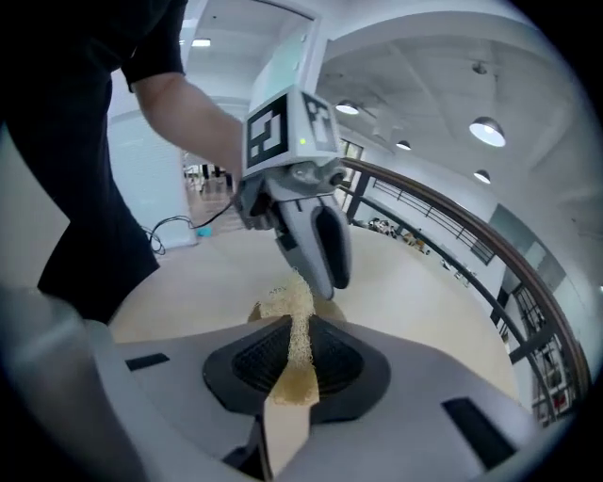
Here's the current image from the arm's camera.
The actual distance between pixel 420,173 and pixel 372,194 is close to 1.9 m.
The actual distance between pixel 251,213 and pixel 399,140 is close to 4.7 m.
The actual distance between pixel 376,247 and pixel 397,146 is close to 4.7 m.
